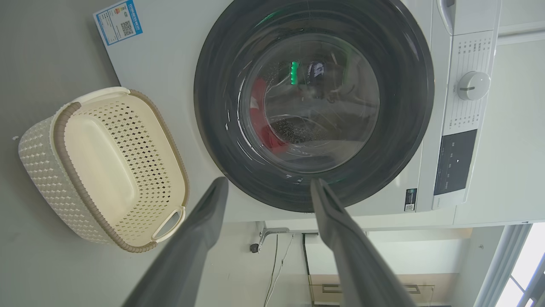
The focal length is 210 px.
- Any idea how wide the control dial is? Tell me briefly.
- About 5.1 cm, judging by the image.
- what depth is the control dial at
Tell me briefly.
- 33.7 cm or so.
